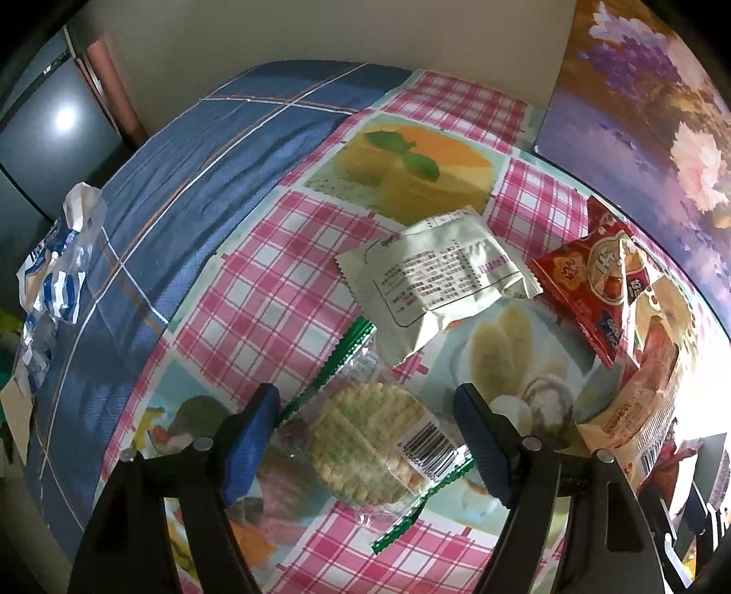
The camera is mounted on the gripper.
### To grasp the cream packet near <439, 283>, what opening width is needed?
A: 8.9 cm B: 2.7 cm C: 1.5 cm D: 4.9 cm
D: 4.9 cm

### How far away does the cream packet near <439, 283> sit from the point where this was shot?
A: 22.0 cm B: 12.1 cm
B: 12.1 cm

### What's the camera depth reading for the red packet near <594, 283>?
A: 10.8 cm B: 31.2 cm C: 18.4 cm
A: 10.8 cm

